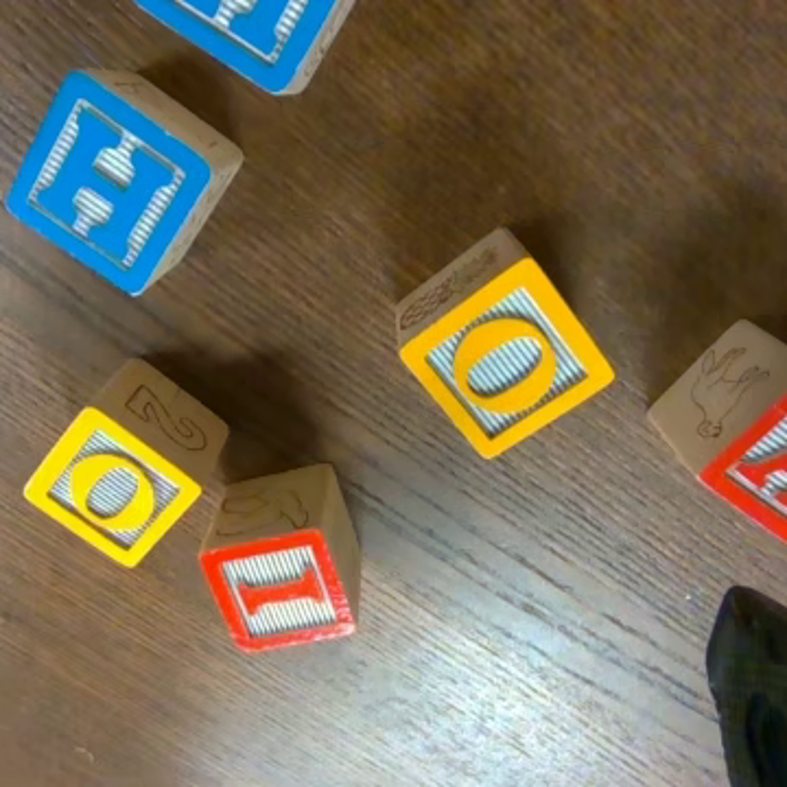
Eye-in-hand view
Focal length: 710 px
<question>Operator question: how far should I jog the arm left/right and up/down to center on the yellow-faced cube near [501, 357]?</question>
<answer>right: 1.4 inches, then up: 0.8 inches</answer>
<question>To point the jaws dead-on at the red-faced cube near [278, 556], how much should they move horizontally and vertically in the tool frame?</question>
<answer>left: 0.3 inches, then down: 1.1 inches</answer>
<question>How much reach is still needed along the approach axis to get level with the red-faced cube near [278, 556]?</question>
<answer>2.1 inches</answer>
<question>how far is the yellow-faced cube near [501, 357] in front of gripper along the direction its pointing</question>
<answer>2.1 inches</answer>
